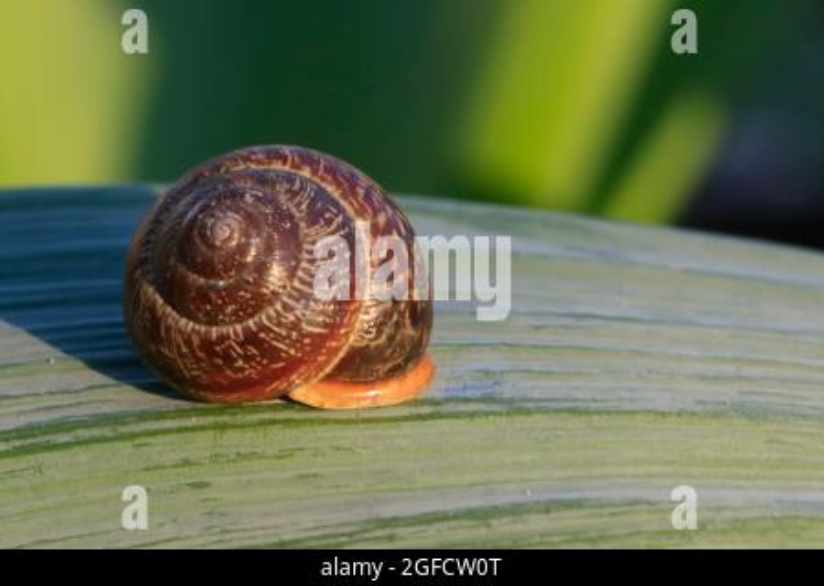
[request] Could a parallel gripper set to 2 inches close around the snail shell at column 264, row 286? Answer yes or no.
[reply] Yes
